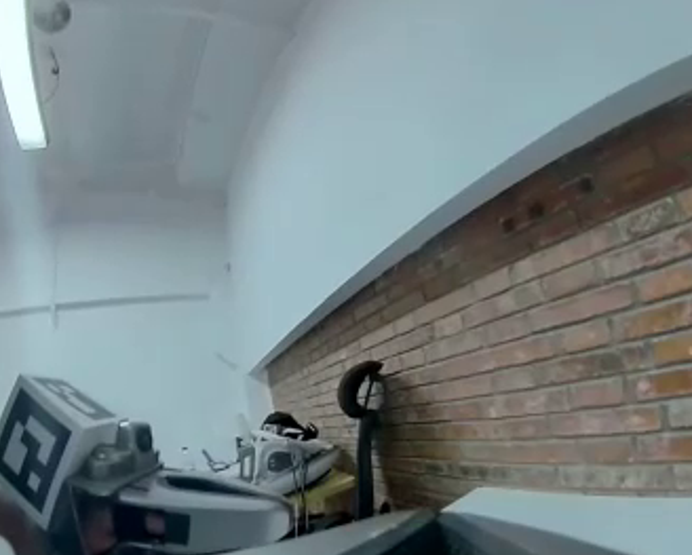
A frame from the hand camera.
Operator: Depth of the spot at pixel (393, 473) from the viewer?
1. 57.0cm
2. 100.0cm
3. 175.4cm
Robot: 2
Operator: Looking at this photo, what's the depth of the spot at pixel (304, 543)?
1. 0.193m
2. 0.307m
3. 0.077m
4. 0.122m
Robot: 3
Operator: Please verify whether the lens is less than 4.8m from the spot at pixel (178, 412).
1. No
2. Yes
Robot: 2
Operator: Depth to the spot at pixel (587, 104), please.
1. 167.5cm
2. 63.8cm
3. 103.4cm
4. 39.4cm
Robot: 4
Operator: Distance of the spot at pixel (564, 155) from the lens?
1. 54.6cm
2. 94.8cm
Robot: 1
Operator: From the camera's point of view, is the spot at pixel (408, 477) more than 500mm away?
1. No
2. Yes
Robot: 2
